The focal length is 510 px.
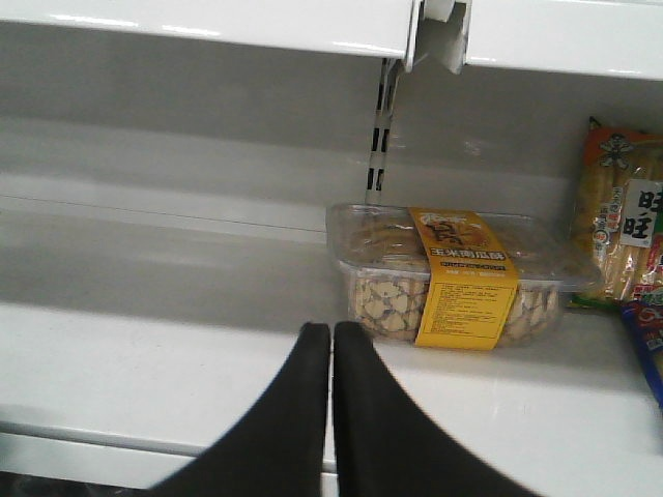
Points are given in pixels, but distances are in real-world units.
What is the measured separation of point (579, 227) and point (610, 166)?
7.2cm

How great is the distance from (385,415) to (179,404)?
0.351m

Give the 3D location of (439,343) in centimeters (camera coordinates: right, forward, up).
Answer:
(10.0, 46.7, -10.0)

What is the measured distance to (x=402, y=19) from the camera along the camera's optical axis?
227mm

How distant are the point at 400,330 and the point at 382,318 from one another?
21 mm

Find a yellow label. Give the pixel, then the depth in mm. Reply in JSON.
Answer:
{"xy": [445, 273], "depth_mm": 426}

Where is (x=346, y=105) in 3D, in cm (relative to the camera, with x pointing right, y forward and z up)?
(1.9, 59.3, 14.8)

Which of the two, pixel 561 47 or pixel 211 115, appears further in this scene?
pixel 211 115

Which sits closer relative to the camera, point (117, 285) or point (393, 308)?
point (393, 308)

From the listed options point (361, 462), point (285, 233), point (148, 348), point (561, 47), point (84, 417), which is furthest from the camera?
point (285, 233)

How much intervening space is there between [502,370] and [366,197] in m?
0.270

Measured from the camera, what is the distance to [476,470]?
2.51 inches

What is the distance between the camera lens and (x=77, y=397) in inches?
15.38

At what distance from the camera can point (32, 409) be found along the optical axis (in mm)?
377

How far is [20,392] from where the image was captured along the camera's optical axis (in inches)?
15.37

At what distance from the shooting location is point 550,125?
582 millimetres

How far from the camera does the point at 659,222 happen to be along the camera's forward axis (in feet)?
1.774

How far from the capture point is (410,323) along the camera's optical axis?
458 mm

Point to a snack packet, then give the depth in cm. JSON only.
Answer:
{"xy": [622, 217], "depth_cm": 54.4}
